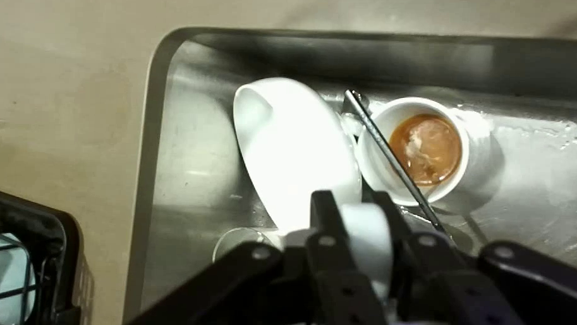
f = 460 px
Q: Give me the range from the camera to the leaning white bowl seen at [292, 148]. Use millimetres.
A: It's roughly 379 millimetres from the lens.
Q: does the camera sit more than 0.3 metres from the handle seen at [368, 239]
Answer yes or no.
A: no
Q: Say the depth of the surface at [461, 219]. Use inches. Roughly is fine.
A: 17 inches.
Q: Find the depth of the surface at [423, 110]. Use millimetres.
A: Roughly 411 millimetres.
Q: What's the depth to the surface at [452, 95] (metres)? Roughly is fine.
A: It's roughly 0.43 metres from the lens.
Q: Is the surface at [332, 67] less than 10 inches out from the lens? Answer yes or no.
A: no
